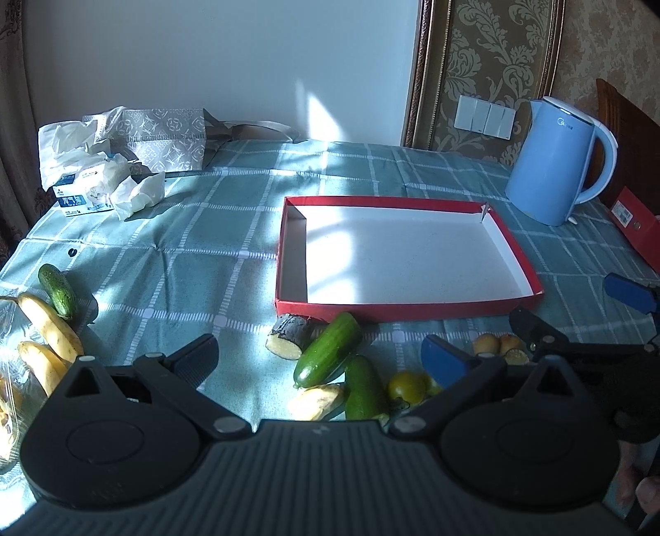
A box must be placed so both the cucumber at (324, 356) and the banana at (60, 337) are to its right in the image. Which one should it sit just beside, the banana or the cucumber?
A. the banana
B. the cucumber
A
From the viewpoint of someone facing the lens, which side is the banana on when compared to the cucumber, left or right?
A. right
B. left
A
